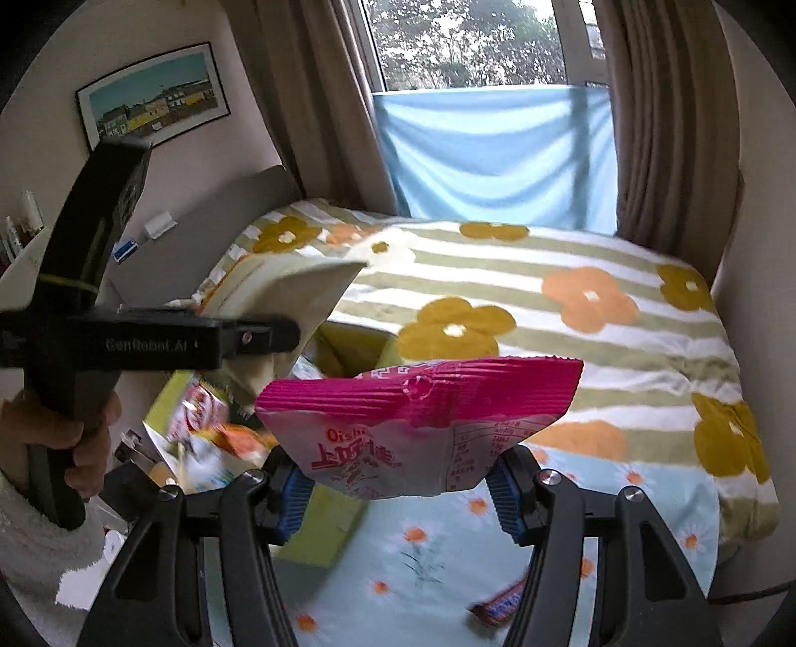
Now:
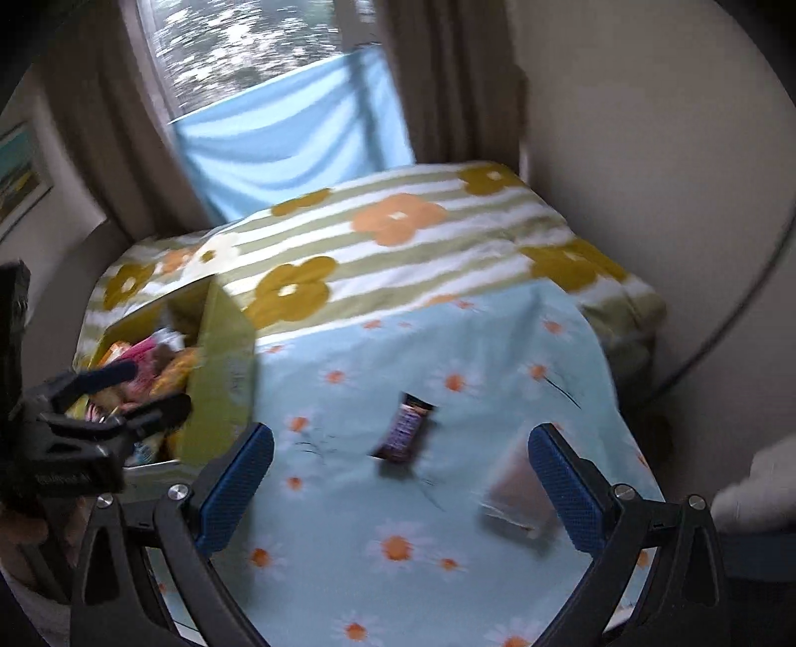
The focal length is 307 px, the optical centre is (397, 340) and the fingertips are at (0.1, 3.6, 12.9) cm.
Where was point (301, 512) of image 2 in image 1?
[371, 613]
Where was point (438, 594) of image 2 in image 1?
out of view
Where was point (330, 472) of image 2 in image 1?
[421, 598]
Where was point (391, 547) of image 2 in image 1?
out of view
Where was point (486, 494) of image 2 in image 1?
out of view
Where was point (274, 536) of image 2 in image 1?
[333, 615]
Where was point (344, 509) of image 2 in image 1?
[413, 635]
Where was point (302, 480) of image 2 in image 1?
[389, 589]
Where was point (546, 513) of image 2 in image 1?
out of view
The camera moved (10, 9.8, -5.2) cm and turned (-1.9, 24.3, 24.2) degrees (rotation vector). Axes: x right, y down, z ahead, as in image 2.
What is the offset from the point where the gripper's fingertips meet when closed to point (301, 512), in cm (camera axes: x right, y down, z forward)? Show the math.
Same point in image 1: (371, 613)
Lens distortion: too large to triangulate
Depth ≈ 27.3 cm
Right of the camera ≈ -10.1 cm
Down from the camera ≈ 18.0 cm
Offset = (right, down, depth) − fingertips = (-10.1, 18.0, 27.3) − (0.1, 3.6, 12.9) = (-10.2, 14.4, 14.4) cm
Would the fingertips close on that exact spot? no
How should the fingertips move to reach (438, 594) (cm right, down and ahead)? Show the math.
Same point in image 1: out of view, so can't triangulate
Depth ≈ 20.4 cm
Right of the camera ≈ 3.6 cm
Down from the camera ≈ 23.0 cm
Offset = (right, down, depth) − fingertips = (3.6, 23.0, 20.4) − (0.1, 3.6, 12.9) = (3.5, 19.4, 7.5) cm
Would the fingertips close on that exact spot? no
